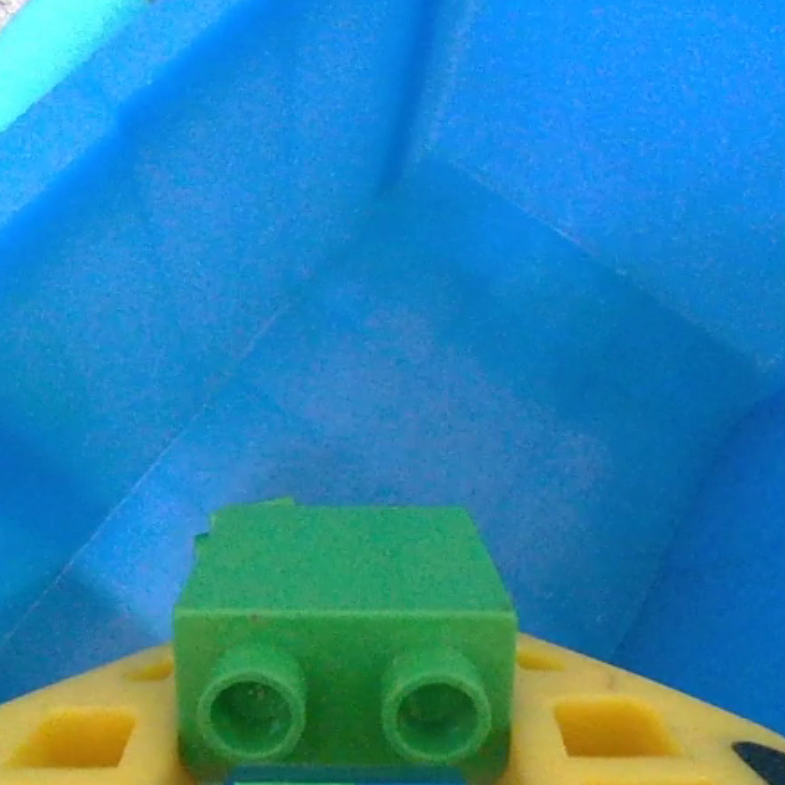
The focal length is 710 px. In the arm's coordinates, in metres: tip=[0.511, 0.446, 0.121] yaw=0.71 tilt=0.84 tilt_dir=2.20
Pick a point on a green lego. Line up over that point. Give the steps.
Green lego: pixel (346, 634)
Where the gripper would land: (343, 668)
Gap right in the image ≈ -0.002 m
Gap up in the image ≈ 0.002 m
Image right, in the arm's axes = (cos(yaw), sin(yaw)) = (cos(0.71), sin(0.71)) = (0.758, 0.652)
Image up, in the arm's axes = (-sin(yaw), cos(yaw)) = (-0.652, 0.758)
Move = gap right × image right + gap up × image up = -0.002 × (0.758, 0.652) + 0.002 × (-0.652, 0.758) = (-0.003, 0.000) m
Target = tip + move = (0.511, 0.446) + (-0.003, 0.000) = (0.508, 0.446) m
Length of the move = √((-0.003)² + 0.000²) = 0.003 m
Lined up before the move (within 0.02 m)? 0.003 < 0.02, so yes
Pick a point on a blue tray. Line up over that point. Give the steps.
Blue tray: pixel (535, 249)
Where the gripper would land: (343, 668)
Gap right in the image ≈ 0.070 m
Gap up in the image ≈ 0.123 m
Image right, in the arm's axes = (cos(yaw), sin(yaw)) = (cos(0.71), sin(0.71)) = (0.758, 0.652)
Image up, in the arm's axes = (-sin(yaw), cos(yaw)) = (-0.652, 0.758)
Move = gap right × image right + gap up × image up = 0.070 × (0.758, 0.652) + 0.123 × (-0.652, 0.758) = (-0.027, 0.139) m
Target = tip + move = (0.511, 0.446) + (-0.027, 0.139) = (0.484, 0.585) m
Length of the move = √((-0.027)² + 0.139²) = 0.142 m
Lined up before the move (within 0.02 m)? 0.142 ≥ 0.02, so no
